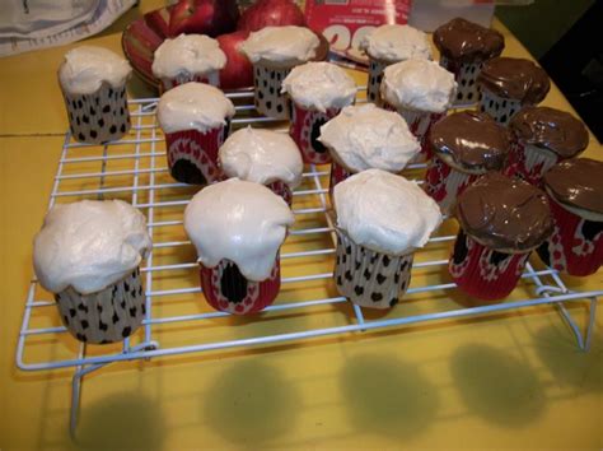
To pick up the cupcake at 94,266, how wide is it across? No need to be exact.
about 7 cm
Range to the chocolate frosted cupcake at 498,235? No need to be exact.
about 52 cm
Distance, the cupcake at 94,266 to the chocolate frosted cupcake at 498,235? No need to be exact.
about 23 cm
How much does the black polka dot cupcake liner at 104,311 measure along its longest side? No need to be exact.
about 5 cm
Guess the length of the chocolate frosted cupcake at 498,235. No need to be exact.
about 8 cm
